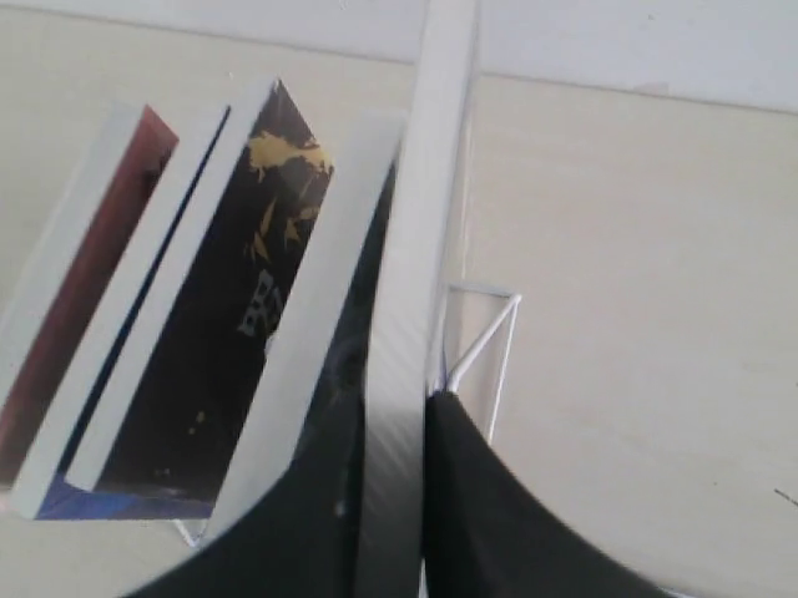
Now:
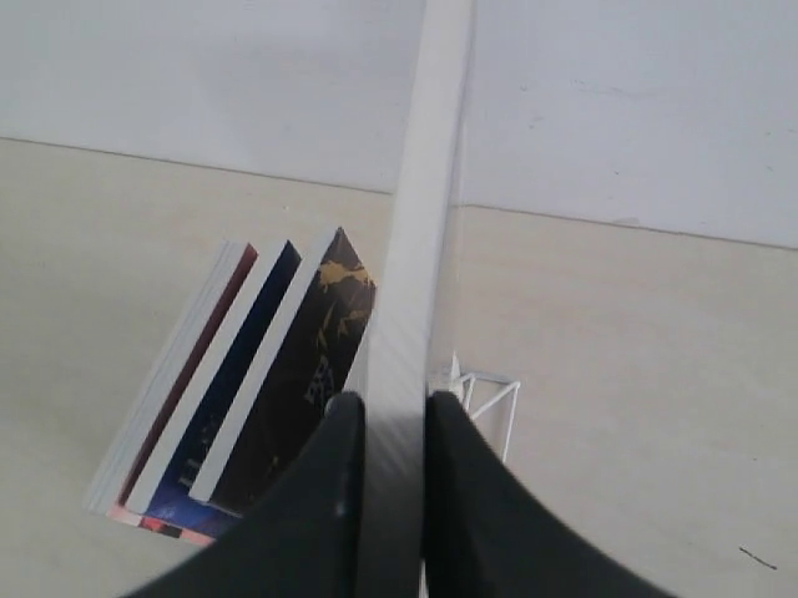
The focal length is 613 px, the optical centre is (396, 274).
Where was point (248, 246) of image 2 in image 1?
[148, 110]
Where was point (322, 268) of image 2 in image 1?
[253, 143]
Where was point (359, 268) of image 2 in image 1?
[312, 146]
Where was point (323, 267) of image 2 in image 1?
[255, 141]
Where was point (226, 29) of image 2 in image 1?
out of view
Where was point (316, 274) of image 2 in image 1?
[243, 152]
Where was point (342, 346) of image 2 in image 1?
[290, 255]
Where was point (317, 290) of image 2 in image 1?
[247, 177]
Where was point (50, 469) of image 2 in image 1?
out of view
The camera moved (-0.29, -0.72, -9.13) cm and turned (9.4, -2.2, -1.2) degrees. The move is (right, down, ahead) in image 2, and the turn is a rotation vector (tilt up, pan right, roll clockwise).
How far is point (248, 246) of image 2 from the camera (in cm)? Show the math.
Match in image 1: (148, 110)
Lens distortion: small
Corrected for the turn = (148, 110) rotated by (-9.4, 2.2, 1.2) degrees = (184, 211)
Shift in x = 184 - 248 = -64 px
Pixels from centre = 184 - 396 = -212 px
Depth = (focal length × move right - pixels from centre × move ahead) / shift = (613 × (-0.29) - (-212) × (-9.13)) / (-64) = (-177.77 - 1935.56) / (-64) = -2113.33 / (-64) = 33.0 cm
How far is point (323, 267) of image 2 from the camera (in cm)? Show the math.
Match in image 1: (255, 141)
Lens distortion: small
Corrected for the turn = (255, 141) rotated by (-9.4, 2.2, 1.2) degrees = (284, 242)
Shift in x = 284 - 323 = -39 px
Pixels from centre = 284 - 396 = -112 px
Depth = (focal length × move right - pixels from centre × move ahead) / shift = (613 × (-0.29) - (-112) × (-9.13)) / (-39) = (-177.77 - 1022.56) / (-39) = -1200.33 / (-39) = 30.8 cm
